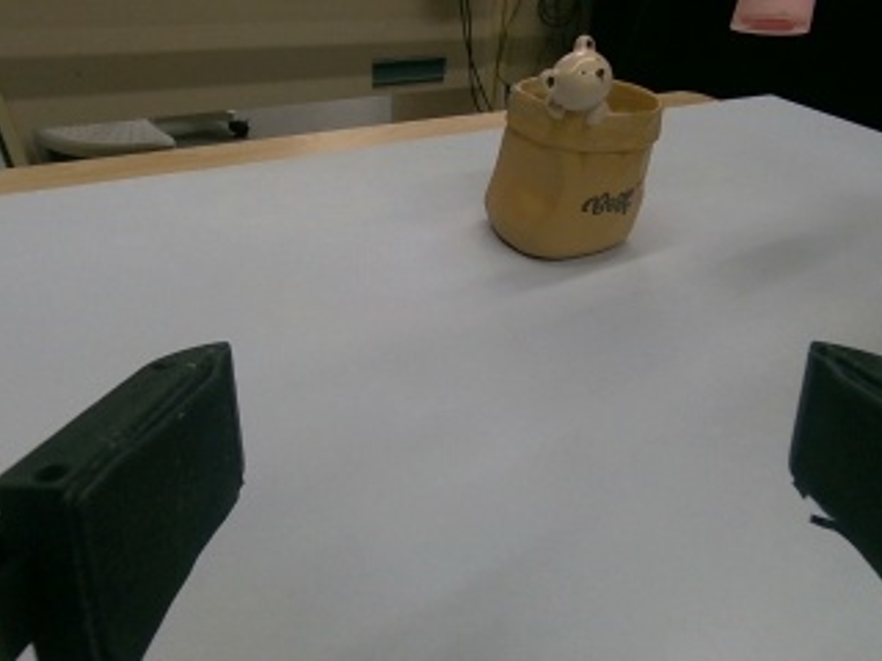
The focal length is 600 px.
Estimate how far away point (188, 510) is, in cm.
7.6
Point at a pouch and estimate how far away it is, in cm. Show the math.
Pixel: (571, 172)
Edges: (550, 261), (599, 52)
Apparent span = sqrt((599 - 550)^2 + (261 - 52)^2) = 215 px
Physical span ≈ 10.1 cm
Distance from the camera = focal length * physical span / apparent span = 600 * 10.1 / 215 = 28.2 cm
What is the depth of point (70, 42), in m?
1.158
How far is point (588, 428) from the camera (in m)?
0.221
